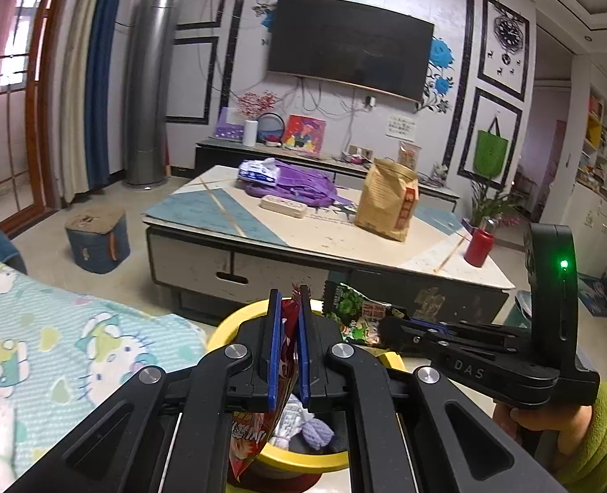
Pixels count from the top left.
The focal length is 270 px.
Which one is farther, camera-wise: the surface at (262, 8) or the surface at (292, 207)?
the surface at (262, 8)
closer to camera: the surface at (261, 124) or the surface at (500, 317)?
the surface at (500, 317)
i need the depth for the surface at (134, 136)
approximately 1.80 m
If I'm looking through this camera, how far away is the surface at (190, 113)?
approximately 2.06 m
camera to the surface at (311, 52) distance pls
approximately 1.70 m
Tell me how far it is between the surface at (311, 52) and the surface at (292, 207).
approximately 1.54 m
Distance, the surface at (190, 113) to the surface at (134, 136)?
approximately 0.53 m
